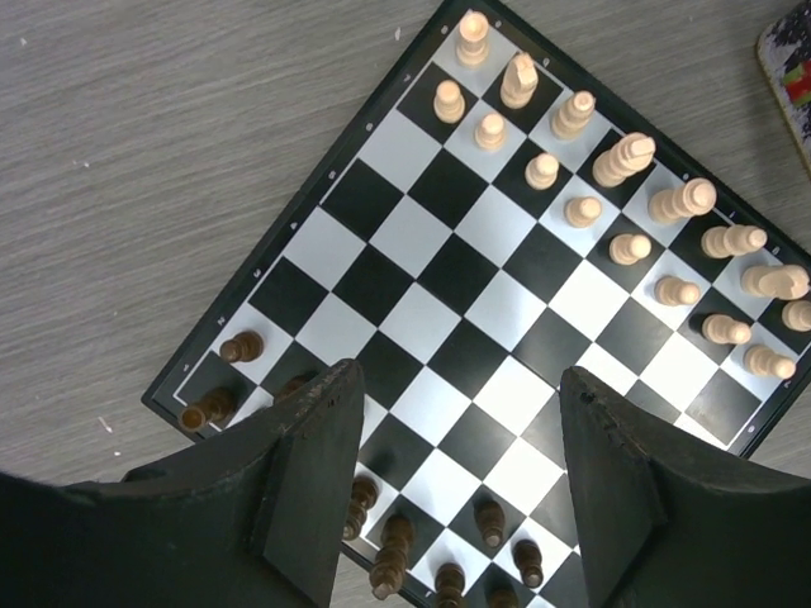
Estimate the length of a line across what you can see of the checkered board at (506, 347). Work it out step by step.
Actual size ≈ 28.0 cm
Edge pixels: (348, 553), (667, 140)
Apparent size = sqrt((667 - 348)^2 + (553 - 140)^2) = 522 px
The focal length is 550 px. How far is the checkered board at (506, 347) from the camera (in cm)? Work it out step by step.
Depth = focal length * actual size / apparent size = 550 * 28.0 / 522 = 29.5 cm
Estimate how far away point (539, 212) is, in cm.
28.8
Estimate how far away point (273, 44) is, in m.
0.296
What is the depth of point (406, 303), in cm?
28.9
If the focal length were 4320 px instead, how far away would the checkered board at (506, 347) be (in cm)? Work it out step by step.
Depth = focal length * actual size / apparent size = 4320 * 28.0 / 522 = 231.7 cm
